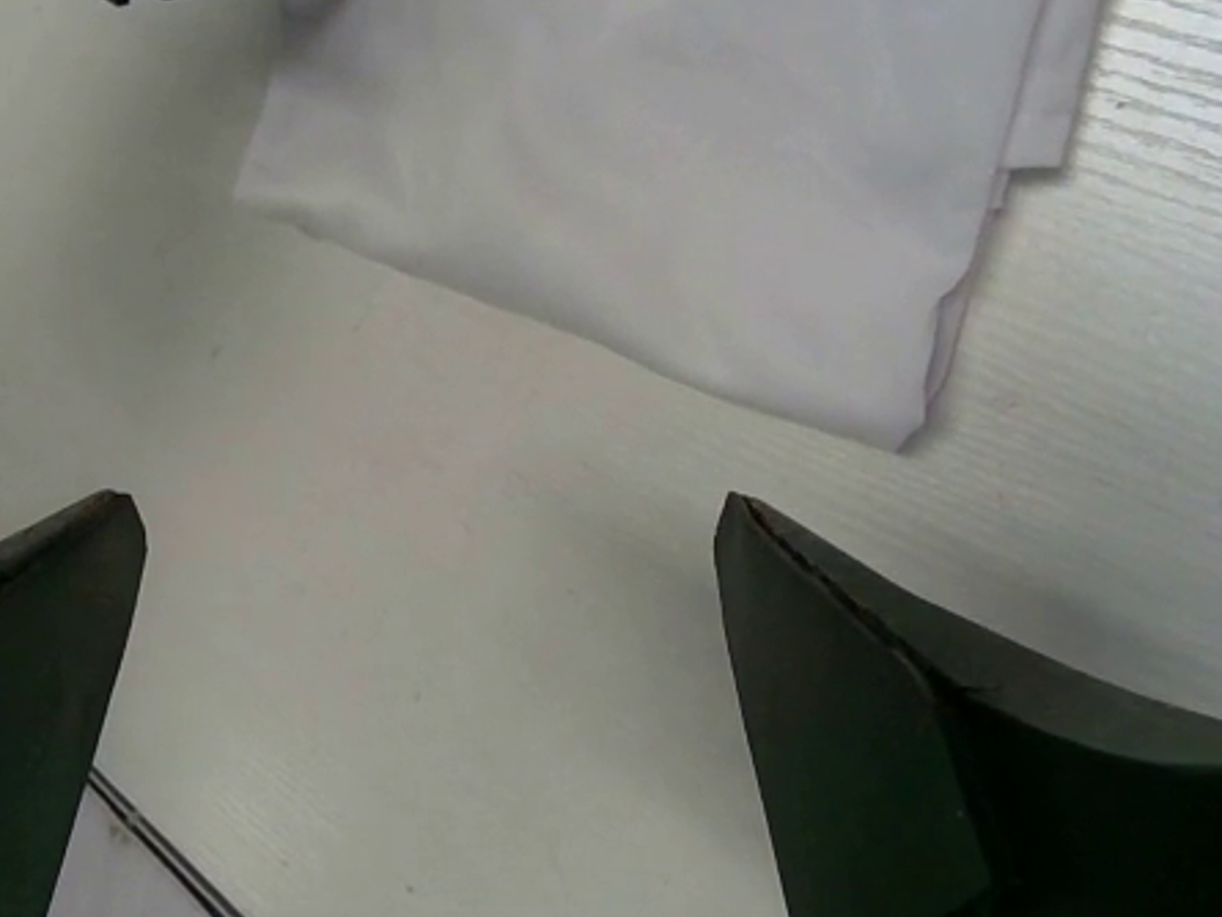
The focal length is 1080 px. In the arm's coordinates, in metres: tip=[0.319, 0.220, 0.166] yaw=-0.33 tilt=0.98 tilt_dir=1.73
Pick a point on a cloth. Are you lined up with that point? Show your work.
Cloth: pixel (712, 56)
Going straight down, the gripper lands at: (797, 436)
Offset right in the picture: about -0.023 m
Offset up in the picture: about 0.098 m
Picture right, in the arm's axes = (cos(yaw), sin(yaw)) = (cos(-0.33), sin(-0.33)) = (0.946, -0.324)
Picture up, in the arm's axes = (-sin(yaw), cos(yaw)) = (0.324, 0.946)
Move = offset right * picture right + offset up * picture up = -0.023 * (0.946, -0.324) + 0.098 * (0.324, 0.946) = (0.010, 0.100) m
Target = tip + move = (0.319, 0.220) + (0.010, 0.100) = (0.329, 0.320) m
Length of the move = sqrt(0.010^2 + 0.100^2) = 0.100 m
Lined up (within 0.02 m)? 0.100 >= 0.02, so no
